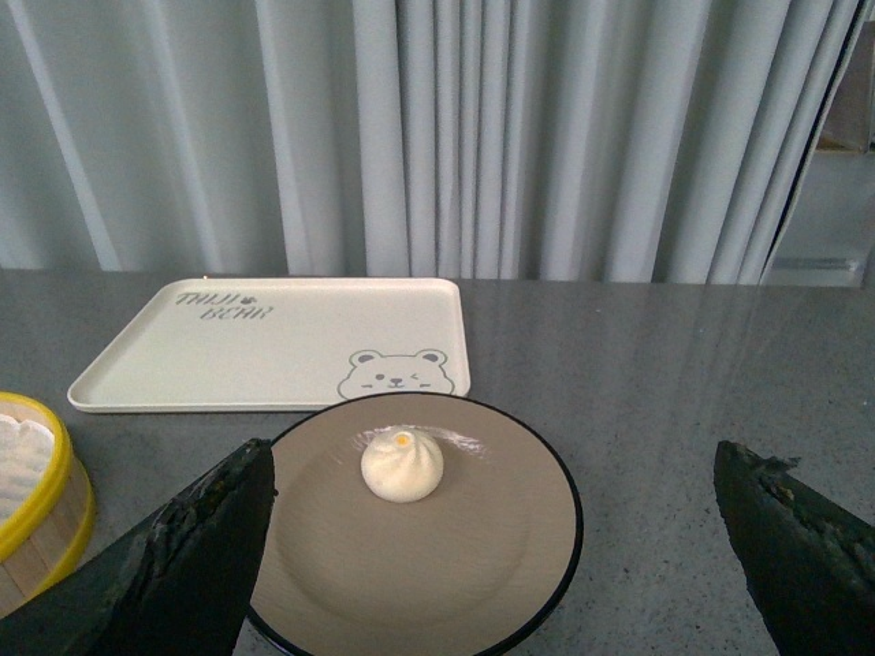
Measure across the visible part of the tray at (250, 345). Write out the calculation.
Real span: about 38.1 cm
Opposite edges: (108, 346), (463, 342)
Apparent span = sqrt((463 - 108)^2 + (346 - 342)^2) = 355 px
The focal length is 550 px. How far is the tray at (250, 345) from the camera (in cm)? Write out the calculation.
Distance from the camera = focal length * real span / apparent span = 550 * 38.1 / 355 = 59.0 cm
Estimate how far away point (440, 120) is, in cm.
64.2
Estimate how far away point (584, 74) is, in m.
0.612
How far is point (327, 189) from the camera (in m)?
0.710
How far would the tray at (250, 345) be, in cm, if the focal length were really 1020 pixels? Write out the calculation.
Distance from the camera = focal length * real span / apparent span = 1020 * 38.1 / 355 = 109.5 cm
